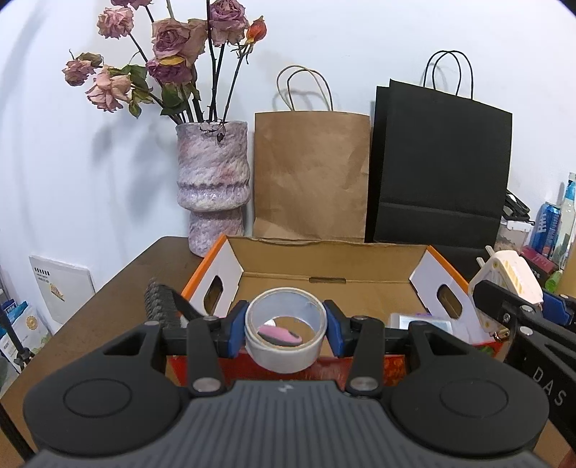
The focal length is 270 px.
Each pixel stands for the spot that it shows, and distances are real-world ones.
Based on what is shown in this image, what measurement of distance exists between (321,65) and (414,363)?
1.649 feet

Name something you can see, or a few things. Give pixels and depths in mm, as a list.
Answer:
- counter (119, 306): 318 mm
- open cardboard box (324, 266): 407 mm

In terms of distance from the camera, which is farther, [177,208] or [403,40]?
[177,208]

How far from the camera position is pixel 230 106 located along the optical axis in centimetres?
46.7

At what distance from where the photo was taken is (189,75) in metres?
0.30

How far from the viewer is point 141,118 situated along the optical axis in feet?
1.60

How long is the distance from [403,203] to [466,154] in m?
0.14

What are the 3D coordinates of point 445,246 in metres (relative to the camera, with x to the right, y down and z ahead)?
(0.273, 0.011, 0.407)

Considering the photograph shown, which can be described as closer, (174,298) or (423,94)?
(174,298)

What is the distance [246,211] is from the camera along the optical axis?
52.3 centimetres

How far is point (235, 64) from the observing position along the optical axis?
1.413 feet

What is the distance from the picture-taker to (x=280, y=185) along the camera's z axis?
0.46m

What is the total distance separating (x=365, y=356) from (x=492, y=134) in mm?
462

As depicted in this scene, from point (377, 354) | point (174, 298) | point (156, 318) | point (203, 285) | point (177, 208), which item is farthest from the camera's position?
point (177, 208)

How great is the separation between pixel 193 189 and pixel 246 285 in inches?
6.87

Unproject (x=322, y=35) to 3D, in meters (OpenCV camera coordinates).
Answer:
(0.065, -0.384, 0.393)

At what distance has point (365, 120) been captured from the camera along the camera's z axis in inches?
16.10

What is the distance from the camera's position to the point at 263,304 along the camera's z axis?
0.487ft
